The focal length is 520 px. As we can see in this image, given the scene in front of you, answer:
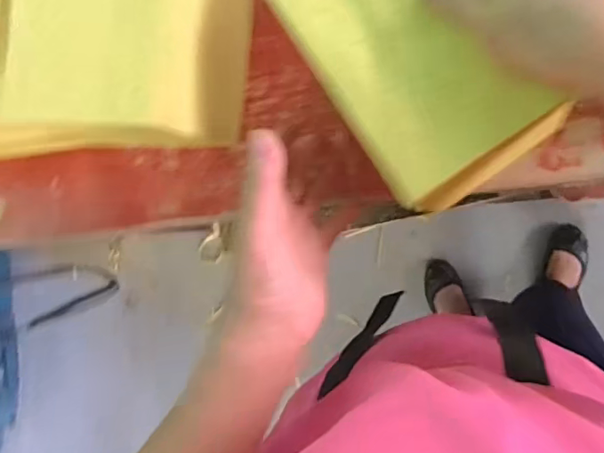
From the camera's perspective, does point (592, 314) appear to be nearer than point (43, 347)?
Yes

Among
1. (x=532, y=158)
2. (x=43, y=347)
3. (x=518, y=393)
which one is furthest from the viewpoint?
(x=43, y=347)

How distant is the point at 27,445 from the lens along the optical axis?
54.18 inches

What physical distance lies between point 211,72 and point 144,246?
1142 millimetres

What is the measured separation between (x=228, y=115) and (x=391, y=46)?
176mm

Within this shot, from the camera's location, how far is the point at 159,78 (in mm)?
364

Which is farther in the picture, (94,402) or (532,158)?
(94,402)

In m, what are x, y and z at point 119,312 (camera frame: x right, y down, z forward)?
(-0.462, 0.216, 1.467)

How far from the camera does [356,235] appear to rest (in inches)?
51.18

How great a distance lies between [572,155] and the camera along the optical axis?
1.251ft

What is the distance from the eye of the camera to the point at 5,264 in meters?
1.227

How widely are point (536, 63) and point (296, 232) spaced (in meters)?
0.186

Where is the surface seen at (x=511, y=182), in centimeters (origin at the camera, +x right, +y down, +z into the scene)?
(16.8, -3.5, 40.0)

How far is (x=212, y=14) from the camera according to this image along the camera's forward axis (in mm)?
396

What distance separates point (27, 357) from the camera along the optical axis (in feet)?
4.365

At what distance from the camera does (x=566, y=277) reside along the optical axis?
1103 millimetres

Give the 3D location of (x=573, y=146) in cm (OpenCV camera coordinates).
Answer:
(21.0, -6.1, 37.7)

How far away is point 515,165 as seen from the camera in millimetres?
393

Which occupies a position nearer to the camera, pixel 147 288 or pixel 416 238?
pixel 416 238

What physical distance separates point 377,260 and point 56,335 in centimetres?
79.0

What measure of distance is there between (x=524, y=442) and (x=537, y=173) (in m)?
0.232

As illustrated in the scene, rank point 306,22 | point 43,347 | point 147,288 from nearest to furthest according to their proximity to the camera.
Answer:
point 306,22, point 43,347, point 147,288

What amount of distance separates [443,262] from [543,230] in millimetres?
246
